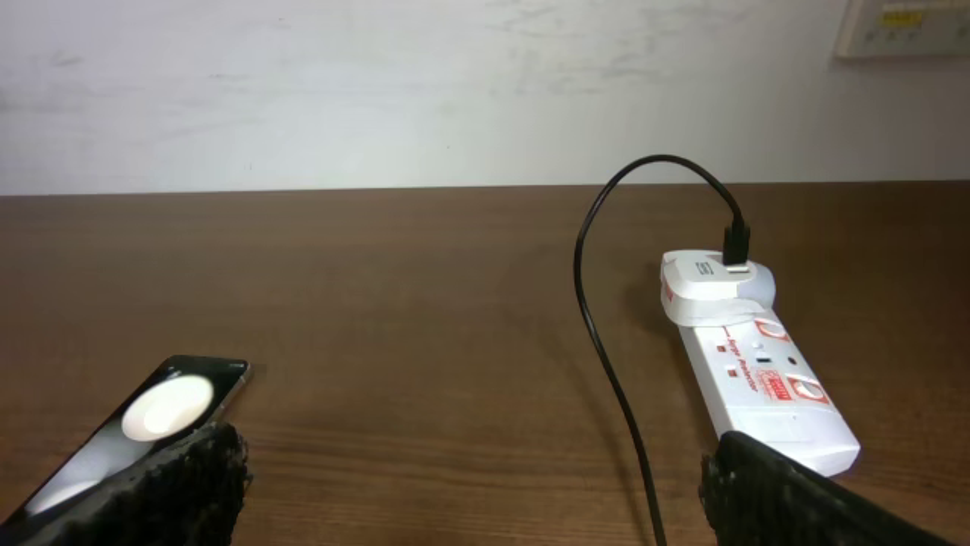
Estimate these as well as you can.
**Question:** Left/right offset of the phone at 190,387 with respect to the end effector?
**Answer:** Just about 0.208 m left.

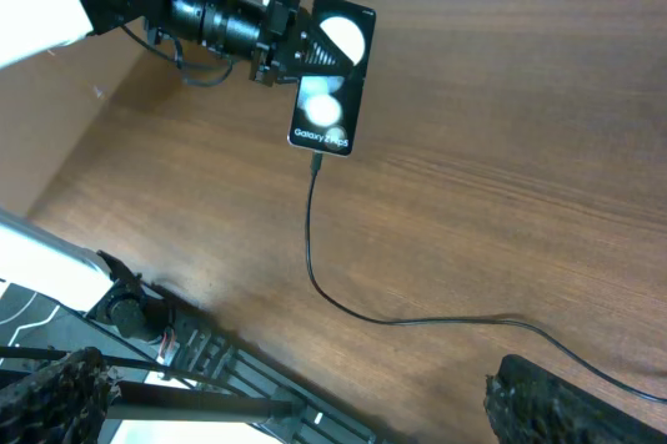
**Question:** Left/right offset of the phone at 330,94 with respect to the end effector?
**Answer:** Just about 0.026 m right.

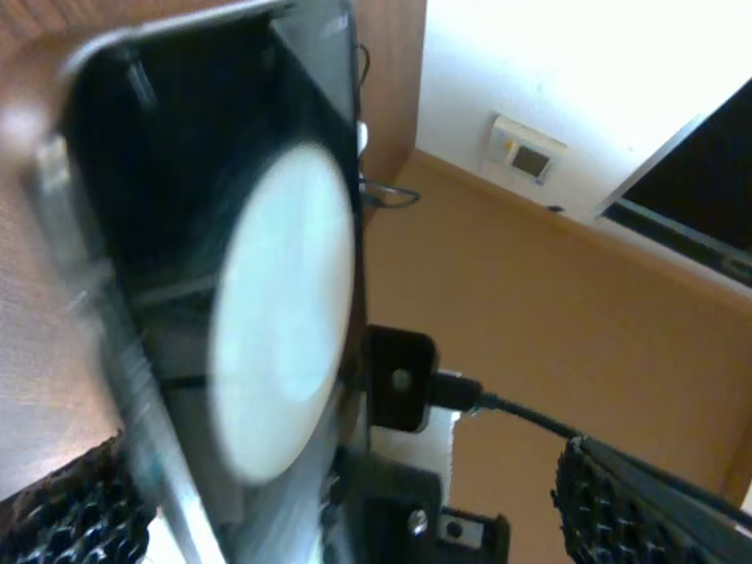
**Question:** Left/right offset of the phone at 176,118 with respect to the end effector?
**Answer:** Just about 0.018 m left.

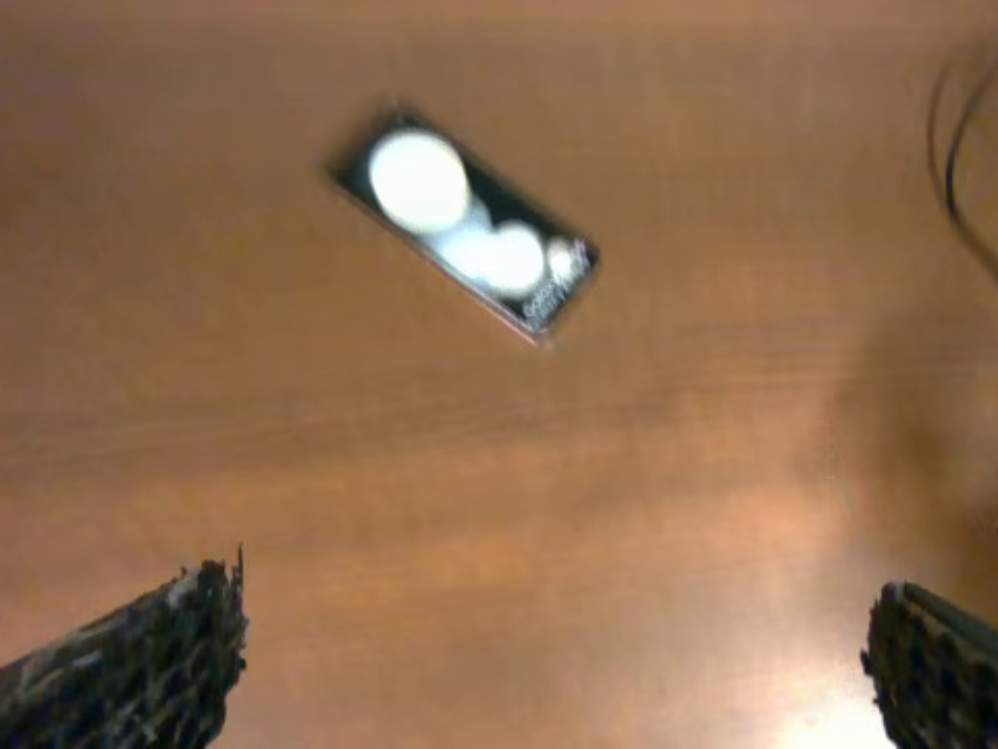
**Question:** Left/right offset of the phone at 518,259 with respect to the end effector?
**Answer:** Just about 0.031 m left.

